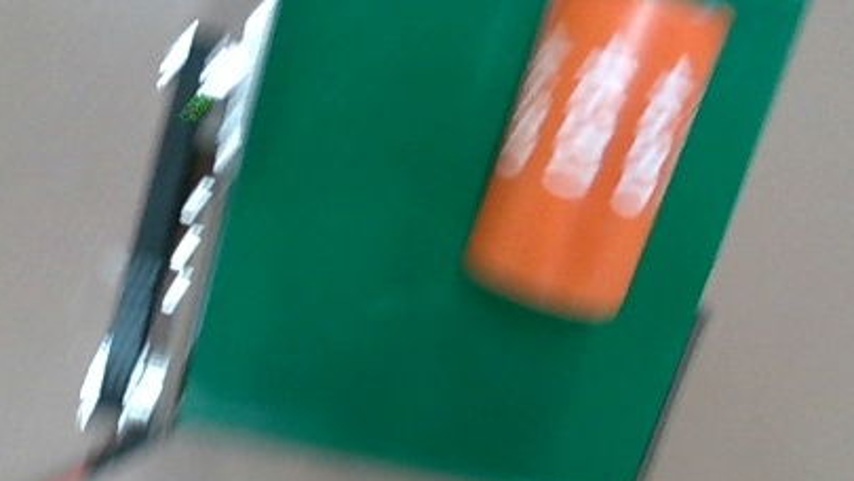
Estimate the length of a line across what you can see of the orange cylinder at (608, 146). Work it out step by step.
Real size ~ 4.6 cm
Endpoints: (516, 111), (671, 171)
Apparent size = sqrt((671 - 516)**2 + (171 - 111)**2) = 166 px
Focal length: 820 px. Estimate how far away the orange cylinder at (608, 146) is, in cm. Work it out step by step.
Distance = focal length * real size / apparent size = 820 * 4.6 / 166 = 22.7 cm
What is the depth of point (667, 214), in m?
0.242
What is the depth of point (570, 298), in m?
0.234
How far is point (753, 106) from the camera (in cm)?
23.6
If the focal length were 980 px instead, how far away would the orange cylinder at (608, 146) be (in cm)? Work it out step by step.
Distance = focal length * real size / apparent size = 980 * 4.6 / 166 = 27.2 cm
